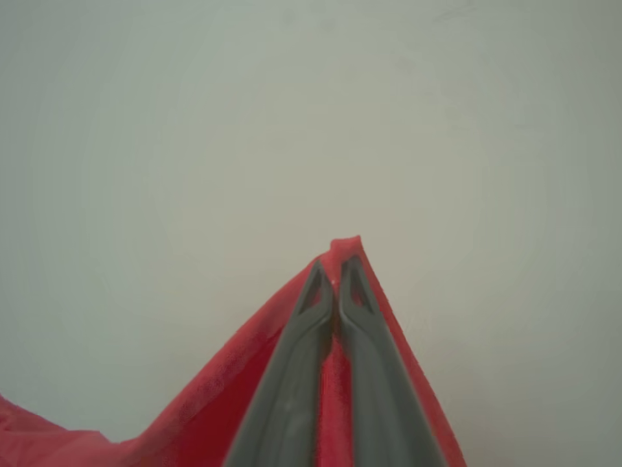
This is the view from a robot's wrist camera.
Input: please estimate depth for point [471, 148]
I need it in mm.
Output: 349mm
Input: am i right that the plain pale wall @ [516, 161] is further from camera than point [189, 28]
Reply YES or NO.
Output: NO
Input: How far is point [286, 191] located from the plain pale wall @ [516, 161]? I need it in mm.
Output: 283mm
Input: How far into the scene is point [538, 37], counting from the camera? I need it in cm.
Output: 31.5cm
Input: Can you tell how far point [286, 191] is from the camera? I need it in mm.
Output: 445mm
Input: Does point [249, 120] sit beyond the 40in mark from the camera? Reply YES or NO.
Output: NO
